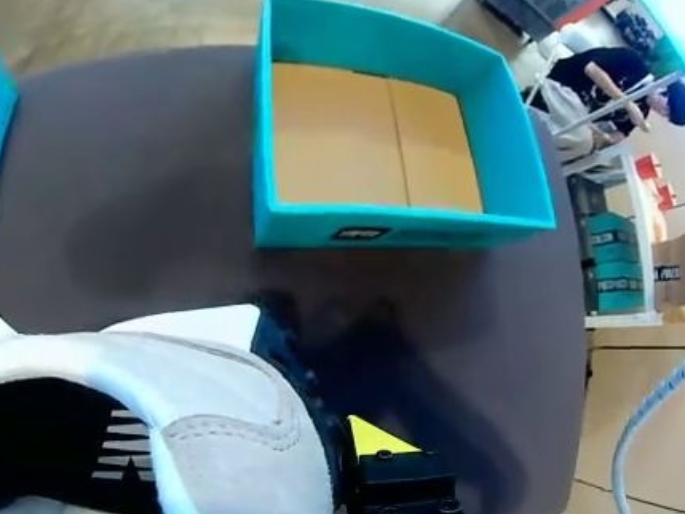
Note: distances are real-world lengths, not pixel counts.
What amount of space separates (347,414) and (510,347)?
0.302m

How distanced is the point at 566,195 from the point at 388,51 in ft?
1.661

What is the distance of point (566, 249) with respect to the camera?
60.3 centimetres

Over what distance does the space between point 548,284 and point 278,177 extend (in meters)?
0.520

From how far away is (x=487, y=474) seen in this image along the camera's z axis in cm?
45.1

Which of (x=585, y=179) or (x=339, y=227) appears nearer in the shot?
(x=339, y=227)

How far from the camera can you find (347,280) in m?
0.425

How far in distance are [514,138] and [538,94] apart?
152.3cm

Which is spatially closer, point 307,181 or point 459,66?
point 307,181

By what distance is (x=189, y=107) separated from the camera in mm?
396

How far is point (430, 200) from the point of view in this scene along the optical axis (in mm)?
485

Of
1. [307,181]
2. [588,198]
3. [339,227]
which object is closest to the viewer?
[339,227]

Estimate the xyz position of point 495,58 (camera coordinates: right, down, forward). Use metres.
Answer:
(0.252, -0.331, 0.439)

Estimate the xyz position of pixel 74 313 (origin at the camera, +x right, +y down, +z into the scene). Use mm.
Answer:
(-319, 58, 303)

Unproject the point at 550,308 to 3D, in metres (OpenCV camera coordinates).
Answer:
(0.401, 0.088, 0.553)

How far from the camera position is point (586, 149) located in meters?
1.144

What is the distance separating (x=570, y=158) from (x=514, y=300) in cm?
122.0

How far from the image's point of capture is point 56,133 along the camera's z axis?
1.063ft

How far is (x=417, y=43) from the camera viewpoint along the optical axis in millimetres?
423

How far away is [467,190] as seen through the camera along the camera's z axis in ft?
1.695

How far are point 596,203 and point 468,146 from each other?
1415 mm

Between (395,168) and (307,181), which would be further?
(395,168)

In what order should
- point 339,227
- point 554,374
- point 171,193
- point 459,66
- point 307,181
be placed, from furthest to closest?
point 554,374 → point 459,66 → point 307,181 → point 171,193 → point 339,227
